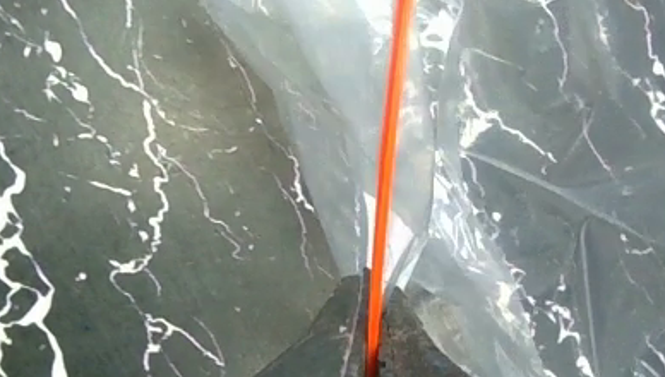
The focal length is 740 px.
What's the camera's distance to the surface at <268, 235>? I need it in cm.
35.2
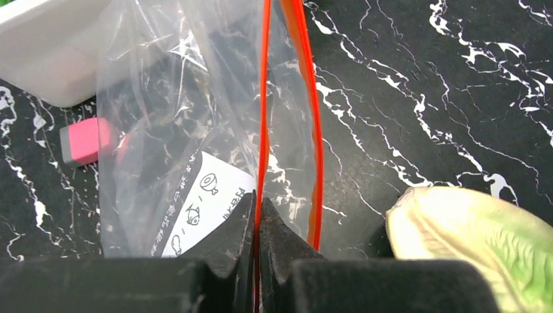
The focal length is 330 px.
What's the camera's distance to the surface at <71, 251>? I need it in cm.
31.1
